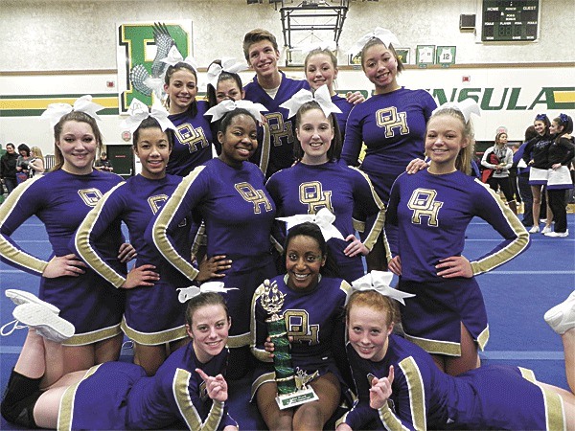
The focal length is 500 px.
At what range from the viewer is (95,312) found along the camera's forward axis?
2975 mm

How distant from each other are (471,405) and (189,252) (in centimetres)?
179

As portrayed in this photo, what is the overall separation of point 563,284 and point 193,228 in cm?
415

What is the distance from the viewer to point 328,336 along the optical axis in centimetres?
269

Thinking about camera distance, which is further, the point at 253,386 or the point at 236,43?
the point at 236,43

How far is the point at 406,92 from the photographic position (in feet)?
11.3

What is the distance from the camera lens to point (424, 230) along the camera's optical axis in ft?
9.00

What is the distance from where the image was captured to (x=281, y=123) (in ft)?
12.6

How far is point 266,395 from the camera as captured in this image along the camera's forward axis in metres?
2.61

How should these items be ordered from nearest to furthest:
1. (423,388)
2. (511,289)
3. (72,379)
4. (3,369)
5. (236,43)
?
(423,388) → (72,379) → (3,369) → (511,289) → (236,43)

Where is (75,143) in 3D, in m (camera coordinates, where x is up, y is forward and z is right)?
(0.42, 2.94, -1.24)

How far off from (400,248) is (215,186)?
1.14m

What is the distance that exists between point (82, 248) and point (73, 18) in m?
14.4

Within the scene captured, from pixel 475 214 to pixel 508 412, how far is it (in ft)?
3.34

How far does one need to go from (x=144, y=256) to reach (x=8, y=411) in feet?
3.45

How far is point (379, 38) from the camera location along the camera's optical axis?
3369 millimetres

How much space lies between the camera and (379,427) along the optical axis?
2.48 m

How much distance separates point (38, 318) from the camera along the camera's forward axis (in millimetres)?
2586

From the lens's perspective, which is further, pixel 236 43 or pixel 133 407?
pixel 236 43

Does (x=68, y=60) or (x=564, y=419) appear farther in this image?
(x=68, y=60)

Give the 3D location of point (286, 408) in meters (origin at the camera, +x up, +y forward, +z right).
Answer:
(-0.94, 2.44, -0.01)

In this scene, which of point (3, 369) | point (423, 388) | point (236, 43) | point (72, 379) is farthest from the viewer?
point (236, 43)

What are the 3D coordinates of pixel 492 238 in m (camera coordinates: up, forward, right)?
(-0.39, 8.35, 3.41)
